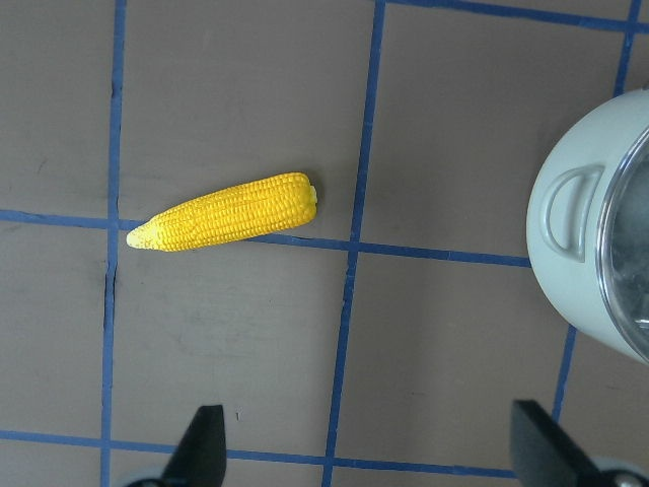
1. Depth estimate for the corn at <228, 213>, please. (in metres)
0.420 metres
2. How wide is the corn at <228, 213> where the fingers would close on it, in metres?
0.047 metres
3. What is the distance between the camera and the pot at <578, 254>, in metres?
0.353 metres
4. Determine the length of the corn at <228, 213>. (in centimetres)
18.6 centimetres
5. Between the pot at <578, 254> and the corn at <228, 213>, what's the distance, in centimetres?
28.8 centimetres
